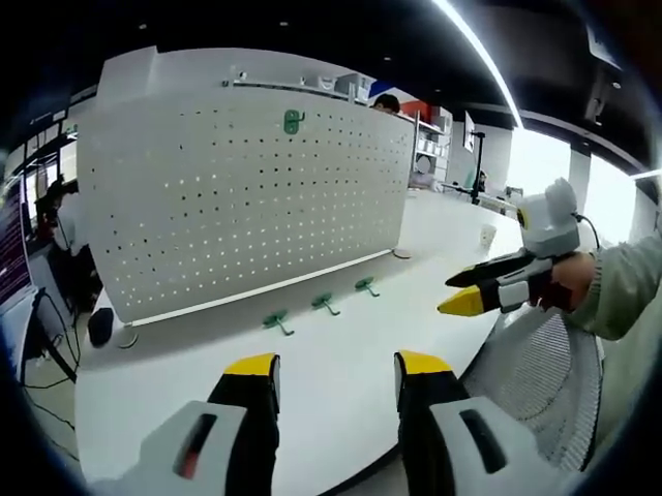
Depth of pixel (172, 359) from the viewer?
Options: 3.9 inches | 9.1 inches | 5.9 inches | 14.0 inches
9.1 inches
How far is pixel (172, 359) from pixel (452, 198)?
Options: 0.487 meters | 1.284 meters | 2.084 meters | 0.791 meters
2.084 meters
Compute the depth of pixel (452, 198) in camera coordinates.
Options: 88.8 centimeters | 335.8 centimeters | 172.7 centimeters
172.7 centimeters
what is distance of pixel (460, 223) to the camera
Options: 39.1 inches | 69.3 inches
39.1 inches
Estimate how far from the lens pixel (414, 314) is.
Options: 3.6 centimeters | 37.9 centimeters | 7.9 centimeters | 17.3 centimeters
37.9 centimeters
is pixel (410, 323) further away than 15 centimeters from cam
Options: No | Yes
Yes
